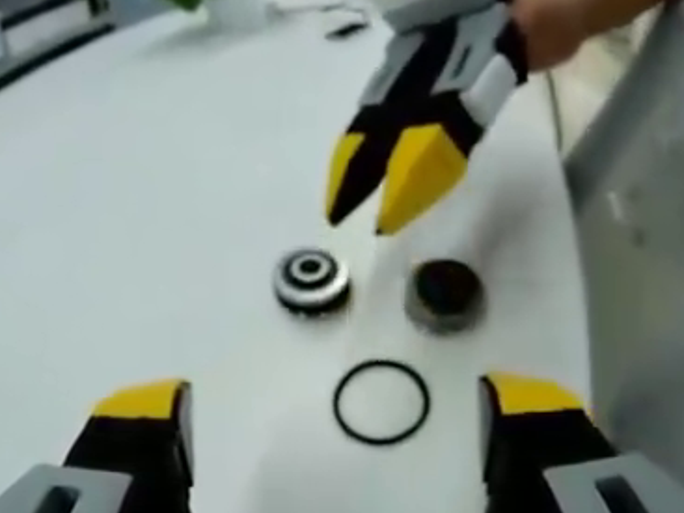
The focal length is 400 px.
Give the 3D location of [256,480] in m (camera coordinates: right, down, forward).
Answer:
(-0.036, 0.099, 0.151)

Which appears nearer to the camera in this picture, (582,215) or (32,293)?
(32,293)

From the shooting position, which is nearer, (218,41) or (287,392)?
(287,392)

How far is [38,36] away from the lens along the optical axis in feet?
5.096

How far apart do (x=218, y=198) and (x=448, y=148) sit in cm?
19.5

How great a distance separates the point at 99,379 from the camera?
0.596 feet

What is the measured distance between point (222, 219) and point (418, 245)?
138 millimetres

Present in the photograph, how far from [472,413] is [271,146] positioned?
27.9 centimetres

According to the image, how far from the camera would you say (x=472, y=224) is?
10.31 inches

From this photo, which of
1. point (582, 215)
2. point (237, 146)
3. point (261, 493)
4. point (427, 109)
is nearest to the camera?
point (261, 493)

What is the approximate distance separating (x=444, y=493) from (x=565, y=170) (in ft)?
0.981

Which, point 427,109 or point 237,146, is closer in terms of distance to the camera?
point 427,109

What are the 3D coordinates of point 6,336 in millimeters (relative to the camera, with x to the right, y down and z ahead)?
(-224, 66, 194)

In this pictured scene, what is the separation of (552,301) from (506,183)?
118mm

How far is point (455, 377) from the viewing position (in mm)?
184

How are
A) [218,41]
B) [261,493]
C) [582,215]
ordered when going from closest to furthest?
[261,493] < [582,215] < [218,41]

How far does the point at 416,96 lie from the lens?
20.3cm

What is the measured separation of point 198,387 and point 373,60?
1.613 feet

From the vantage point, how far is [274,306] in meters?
0.220

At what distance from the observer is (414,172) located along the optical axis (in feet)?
0.520

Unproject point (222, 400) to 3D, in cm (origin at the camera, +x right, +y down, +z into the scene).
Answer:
(-5.7, 7.2, 17.9)

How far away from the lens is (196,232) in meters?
0.267

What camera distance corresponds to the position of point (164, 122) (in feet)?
1.327
